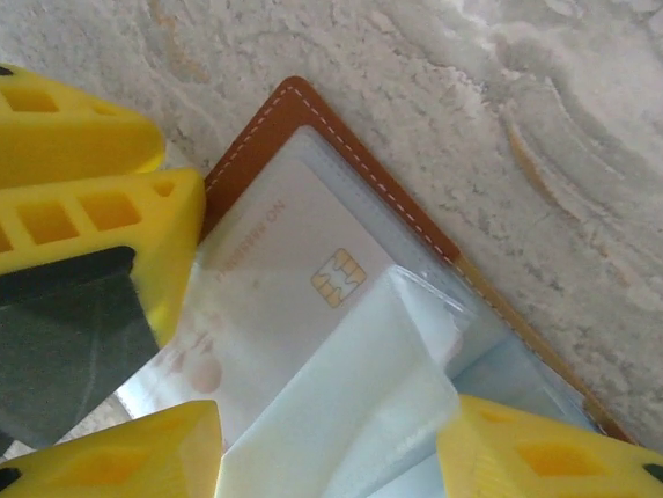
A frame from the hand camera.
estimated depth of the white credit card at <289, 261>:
10 cm
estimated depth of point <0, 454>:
10 cm
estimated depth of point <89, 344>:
9 cm
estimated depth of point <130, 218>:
9 cm
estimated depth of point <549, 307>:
9 cm
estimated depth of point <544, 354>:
10 cm
